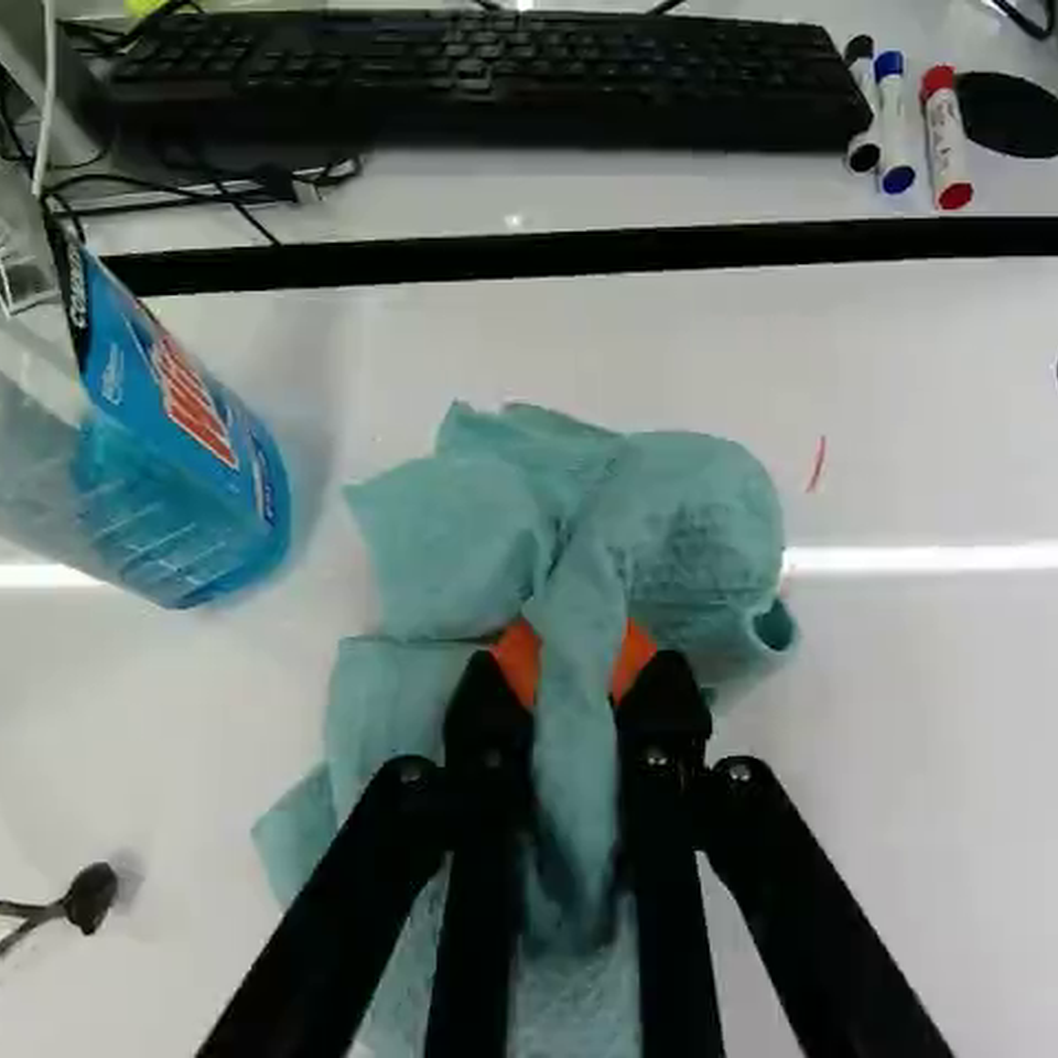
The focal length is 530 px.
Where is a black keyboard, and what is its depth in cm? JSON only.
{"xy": [347, 78], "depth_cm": 29.0}
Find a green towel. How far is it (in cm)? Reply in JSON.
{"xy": [554, 519], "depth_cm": 16.0}
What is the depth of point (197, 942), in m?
0.17
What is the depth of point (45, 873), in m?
0.18
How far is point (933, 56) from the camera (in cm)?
34.9
